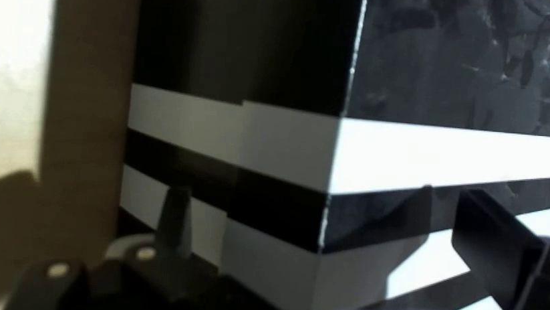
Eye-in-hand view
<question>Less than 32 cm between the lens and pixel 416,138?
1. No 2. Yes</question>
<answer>2</answer>
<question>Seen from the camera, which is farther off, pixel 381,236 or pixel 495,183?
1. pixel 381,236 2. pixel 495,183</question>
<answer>2</answer>
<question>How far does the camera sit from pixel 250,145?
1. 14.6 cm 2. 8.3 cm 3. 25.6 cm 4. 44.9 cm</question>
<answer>1</answer>
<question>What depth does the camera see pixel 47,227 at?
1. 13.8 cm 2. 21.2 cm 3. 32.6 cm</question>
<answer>2</answer>
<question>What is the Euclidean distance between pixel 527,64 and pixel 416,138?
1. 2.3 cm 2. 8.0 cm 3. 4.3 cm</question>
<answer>2</answer>
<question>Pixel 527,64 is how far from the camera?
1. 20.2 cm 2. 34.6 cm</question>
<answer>1</answer>
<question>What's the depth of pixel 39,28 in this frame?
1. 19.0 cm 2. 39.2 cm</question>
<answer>1</answer>
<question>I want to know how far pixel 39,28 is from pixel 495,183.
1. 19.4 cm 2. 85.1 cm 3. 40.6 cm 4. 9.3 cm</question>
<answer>1</answer>
